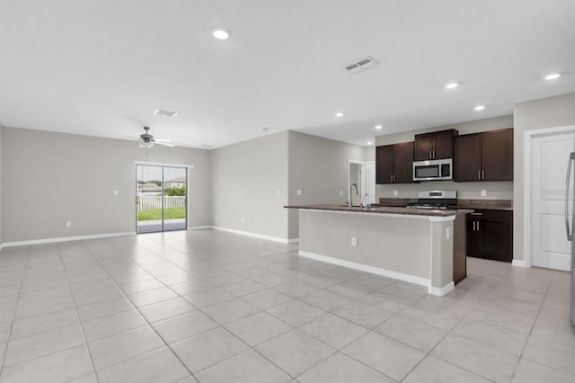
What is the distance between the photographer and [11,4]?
210cm

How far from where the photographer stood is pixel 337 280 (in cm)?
366

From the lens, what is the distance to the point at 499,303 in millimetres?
2943

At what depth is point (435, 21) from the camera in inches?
91.0

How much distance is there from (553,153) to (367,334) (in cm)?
437

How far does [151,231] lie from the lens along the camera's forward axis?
8336mm

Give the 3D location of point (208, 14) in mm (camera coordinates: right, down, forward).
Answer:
(-649, -1458, 2234)

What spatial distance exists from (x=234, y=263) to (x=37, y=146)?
5779mm

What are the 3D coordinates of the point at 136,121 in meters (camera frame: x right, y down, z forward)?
(-3.13, -1.44, 5.59)

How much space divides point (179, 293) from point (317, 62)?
10.3 ft

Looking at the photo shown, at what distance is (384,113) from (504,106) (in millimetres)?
1908

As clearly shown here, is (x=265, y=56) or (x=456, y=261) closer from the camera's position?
(x=265, y=56)

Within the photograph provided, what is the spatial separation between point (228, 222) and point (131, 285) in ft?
16.3

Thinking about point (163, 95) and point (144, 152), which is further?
point (144, 152)

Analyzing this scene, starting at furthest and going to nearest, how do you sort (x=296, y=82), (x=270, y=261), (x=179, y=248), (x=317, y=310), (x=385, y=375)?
(x=179, y=248) → (x=270, y=261) → (x=296, y=82) → (x=317, y=310) → (x=385, y=375)

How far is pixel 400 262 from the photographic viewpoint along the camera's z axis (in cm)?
372

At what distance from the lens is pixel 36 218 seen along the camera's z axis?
638 cm

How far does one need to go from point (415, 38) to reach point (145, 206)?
8.45m

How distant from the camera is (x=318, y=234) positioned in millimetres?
4812

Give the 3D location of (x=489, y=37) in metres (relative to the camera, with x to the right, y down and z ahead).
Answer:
(1.90, -1.45, 2.54)

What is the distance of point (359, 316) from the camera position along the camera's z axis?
8.53 ft

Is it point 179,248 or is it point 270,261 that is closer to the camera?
point 270,261

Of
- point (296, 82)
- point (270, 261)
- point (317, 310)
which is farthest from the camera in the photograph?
point (270, 261)
